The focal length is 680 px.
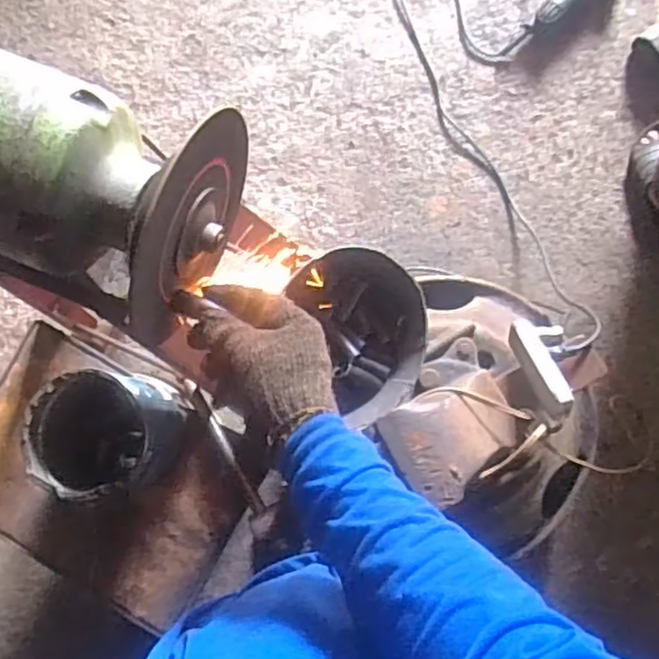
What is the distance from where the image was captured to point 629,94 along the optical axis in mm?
1494

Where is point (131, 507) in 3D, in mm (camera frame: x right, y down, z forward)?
(-314, 282, 1049)

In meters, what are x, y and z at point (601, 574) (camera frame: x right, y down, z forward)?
(0.546, 0.494, 1.382)

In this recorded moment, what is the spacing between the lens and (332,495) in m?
0.46

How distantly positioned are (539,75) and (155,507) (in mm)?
1189

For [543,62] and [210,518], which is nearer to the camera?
[210,518]

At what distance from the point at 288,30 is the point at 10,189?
1.18 metres

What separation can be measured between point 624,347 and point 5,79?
128.1 centimetres

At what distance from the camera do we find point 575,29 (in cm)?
150.9

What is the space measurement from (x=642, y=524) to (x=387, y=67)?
1092mm

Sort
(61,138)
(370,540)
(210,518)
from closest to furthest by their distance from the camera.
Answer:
(370,540)
(61,138)
(210,518)

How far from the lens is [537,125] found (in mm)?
1487

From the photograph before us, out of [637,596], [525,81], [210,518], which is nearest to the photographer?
[210,518]

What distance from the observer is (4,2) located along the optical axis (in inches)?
62.67

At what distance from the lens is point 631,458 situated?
1312 mm

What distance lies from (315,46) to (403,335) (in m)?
0.82

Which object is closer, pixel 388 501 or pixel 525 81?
pixel 388 501

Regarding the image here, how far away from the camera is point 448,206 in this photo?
145.9 cm

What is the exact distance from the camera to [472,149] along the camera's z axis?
147.7cm

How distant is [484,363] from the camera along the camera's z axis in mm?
1138

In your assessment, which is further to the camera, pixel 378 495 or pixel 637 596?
pixel 637 596

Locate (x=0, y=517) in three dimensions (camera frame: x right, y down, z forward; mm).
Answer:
(-521, 298, 1035)

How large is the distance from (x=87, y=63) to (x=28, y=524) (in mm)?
1049
